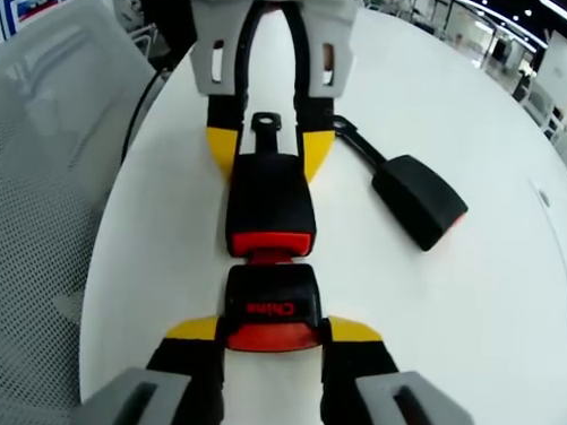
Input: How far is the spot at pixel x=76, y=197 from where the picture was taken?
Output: Roughly 15.8 centimeters.
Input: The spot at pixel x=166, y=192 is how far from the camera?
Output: Roughly 16.6 centimeters.
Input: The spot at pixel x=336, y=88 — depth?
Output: Roughly 13.0 centimeters.
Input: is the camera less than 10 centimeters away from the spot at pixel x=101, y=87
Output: No.
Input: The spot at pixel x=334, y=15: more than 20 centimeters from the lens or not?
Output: No.
